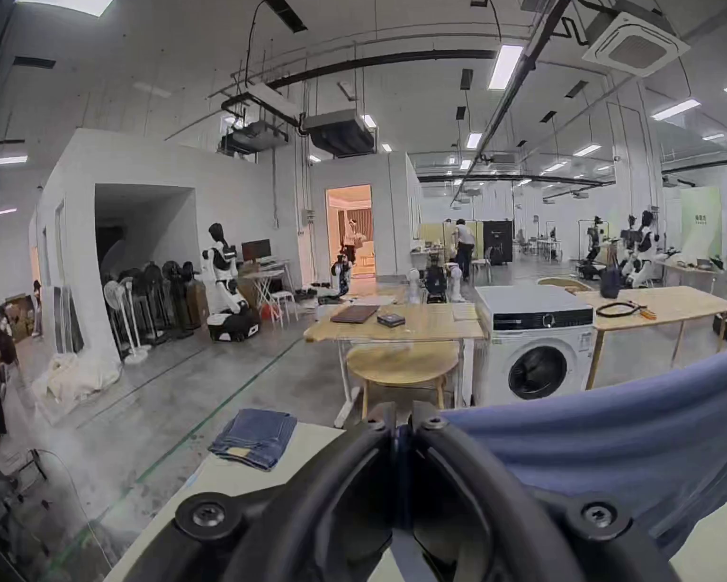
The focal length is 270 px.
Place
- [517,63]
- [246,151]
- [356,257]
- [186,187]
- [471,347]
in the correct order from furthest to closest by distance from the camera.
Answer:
[356,257], [246,151], [186,187], [517,63], [471,347]

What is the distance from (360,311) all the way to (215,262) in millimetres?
2494

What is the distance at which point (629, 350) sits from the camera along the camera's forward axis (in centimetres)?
190.9

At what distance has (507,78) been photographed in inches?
104.22

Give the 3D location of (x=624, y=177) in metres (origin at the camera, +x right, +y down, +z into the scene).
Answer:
(5.932, -2.673, 3.811)

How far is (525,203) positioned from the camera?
22.699 ft

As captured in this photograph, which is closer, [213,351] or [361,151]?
[213,351]

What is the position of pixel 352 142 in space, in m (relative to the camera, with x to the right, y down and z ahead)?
(-0.309, -3.097, 5.117)

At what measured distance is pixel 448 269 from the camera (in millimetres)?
2929

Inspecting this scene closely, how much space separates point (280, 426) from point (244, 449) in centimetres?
17.2

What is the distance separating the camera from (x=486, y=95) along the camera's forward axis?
5.897m

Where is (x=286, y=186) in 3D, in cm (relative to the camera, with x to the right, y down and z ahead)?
(-180.6, -234.3, 575.1)

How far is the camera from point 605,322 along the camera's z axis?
42.46 inches

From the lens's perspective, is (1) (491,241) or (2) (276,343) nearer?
(2) (276,343)

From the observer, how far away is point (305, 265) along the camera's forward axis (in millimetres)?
6220

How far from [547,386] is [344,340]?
1.208 metres

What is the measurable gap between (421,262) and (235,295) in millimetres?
4165

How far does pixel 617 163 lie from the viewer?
395.2 centimetres

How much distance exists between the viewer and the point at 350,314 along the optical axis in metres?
1.734

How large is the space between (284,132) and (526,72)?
194.72 inches

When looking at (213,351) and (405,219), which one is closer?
(213,351)

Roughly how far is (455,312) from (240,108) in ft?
17.391

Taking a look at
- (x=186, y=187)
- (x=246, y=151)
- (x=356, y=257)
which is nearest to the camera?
(x=186, y=187)
